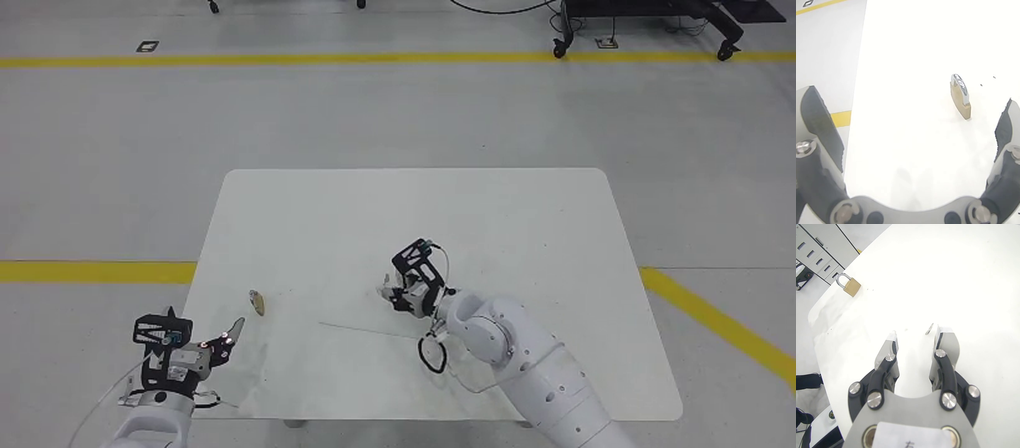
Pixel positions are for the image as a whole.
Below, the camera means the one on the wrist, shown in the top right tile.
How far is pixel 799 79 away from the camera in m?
1.474

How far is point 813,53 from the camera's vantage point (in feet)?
5.247

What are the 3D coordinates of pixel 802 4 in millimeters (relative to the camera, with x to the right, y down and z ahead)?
(-1318, -1322, 2187)

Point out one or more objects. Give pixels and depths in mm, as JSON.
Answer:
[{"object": "padlock", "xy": [961, 96], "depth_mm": 225}]

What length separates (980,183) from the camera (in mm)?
210

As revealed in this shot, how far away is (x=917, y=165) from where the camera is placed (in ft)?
0.774

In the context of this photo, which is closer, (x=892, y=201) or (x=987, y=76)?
(x=892, y=201)

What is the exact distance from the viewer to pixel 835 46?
1555mm

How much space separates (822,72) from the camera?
1440 millimetres

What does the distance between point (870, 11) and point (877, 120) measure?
28.0 centimetres

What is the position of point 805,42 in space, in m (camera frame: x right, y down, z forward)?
(-0.967, -0.646, 1.716)

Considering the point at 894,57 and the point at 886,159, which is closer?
the point at 886,159

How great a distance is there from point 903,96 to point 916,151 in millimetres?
87

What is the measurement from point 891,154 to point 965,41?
8.65 inches

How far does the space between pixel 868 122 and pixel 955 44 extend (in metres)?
0.194

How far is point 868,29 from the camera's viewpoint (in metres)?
0.381

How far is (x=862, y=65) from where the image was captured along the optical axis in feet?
1.104

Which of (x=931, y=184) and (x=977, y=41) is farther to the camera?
(x=977, y=41)
